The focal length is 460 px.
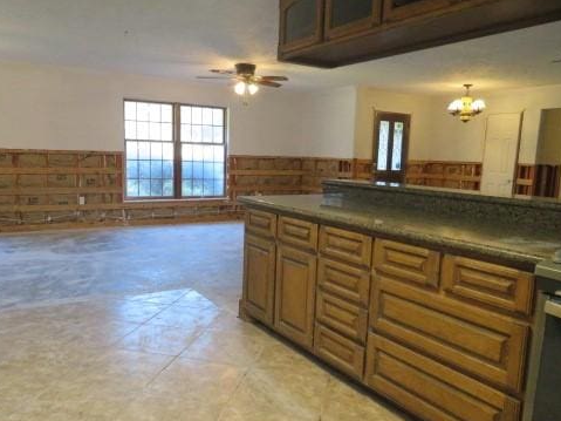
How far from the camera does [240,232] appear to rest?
24.5 feet

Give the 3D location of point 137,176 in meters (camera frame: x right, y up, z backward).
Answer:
(-2.49, 0.59, -8.02)

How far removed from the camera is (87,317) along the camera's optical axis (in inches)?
137

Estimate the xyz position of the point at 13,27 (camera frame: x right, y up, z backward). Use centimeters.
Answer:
(-276, 188, -478)

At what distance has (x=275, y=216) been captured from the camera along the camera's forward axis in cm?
307

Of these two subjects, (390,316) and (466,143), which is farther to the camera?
(466,143)

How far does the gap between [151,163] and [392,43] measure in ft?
19.5

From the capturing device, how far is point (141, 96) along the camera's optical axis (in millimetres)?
7816

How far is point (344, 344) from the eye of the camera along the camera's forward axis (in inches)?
101

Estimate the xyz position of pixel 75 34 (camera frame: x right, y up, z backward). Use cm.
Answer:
(-222, 190, -502)

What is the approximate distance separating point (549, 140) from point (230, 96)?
5722 millimetres

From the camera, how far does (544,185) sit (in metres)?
8.07

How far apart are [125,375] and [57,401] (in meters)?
0.39

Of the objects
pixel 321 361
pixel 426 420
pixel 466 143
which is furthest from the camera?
pixel 466 143

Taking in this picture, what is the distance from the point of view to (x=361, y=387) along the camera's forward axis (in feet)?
8.39

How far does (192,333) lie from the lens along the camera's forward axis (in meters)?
3.22

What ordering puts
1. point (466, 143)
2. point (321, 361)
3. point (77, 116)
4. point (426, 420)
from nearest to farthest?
point (426, 420)
point (321, 361)
point (77, 116)
point (466, 143)

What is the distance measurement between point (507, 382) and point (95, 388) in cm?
200

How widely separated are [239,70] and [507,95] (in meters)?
5.04

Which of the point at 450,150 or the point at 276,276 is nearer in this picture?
the point at 276,276

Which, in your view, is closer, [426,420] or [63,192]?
[426,420]

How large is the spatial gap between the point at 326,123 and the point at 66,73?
4.69m

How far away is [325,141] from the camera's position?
920cm
